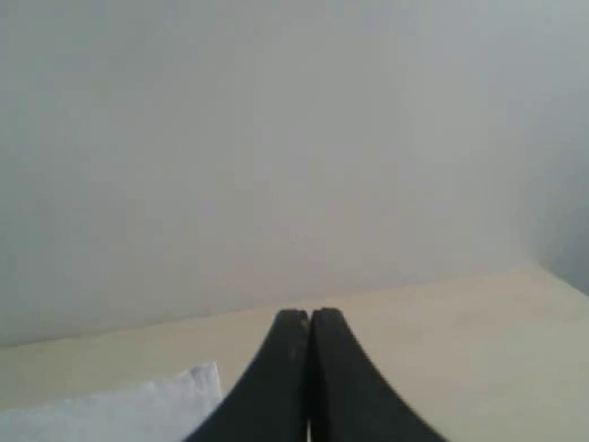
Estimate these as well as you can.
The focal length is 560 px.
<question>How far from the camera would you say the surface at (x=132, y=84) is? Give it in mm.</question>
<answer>601 mm</answer>
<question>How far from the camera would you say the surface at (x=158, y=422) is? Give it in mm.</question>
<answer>514 mm</answer>
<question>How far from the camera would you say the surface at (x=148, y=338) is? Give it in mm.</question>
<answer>670 mm</answer>
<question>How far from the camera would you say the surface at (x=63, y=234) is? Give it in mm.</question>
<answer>655 mm</answer>
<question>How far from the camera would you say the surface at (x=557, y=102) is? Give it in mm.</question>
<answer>667 mm</answer>
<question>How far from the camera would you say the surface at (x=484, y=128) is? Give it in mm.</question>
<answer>669 mm</answer>
